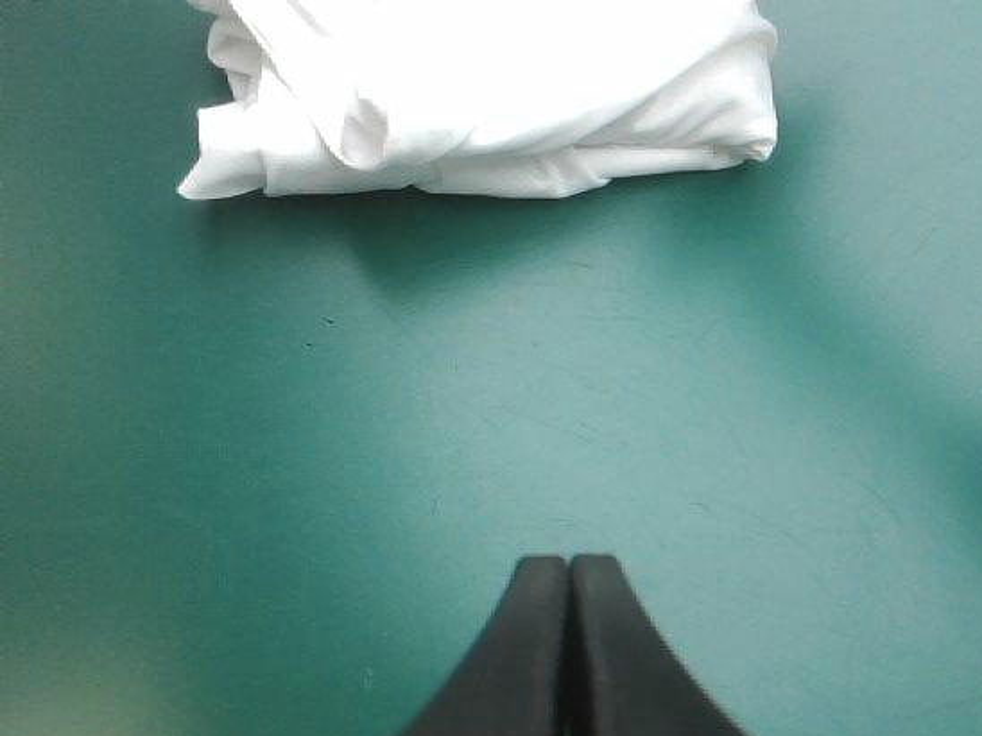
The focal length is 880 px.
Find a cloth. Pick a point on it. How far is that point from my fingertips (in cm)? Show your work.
Where the fingertips would meet: pixel (577, 618), depth: about 12.0 cm
Cloth: pixel (452, 97), depth: about 36.7 cm
Forward = object depth - fingertip depth = 36.7 - 12.0 = 24.7 cm
Right of the fingertips: about -4.8 cm
Down from the fingertips: about -15.1 cm
Total distance = sqrt(forward^2 + right^2 + down^2) = sqrt(24.7^2 + (-4.8)^2 + (-15.1)^2) = 29.3 cm
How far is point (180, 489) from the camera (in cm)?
34.4
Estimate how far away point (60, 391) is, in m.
0.352
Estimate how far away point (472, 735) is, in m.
0.075
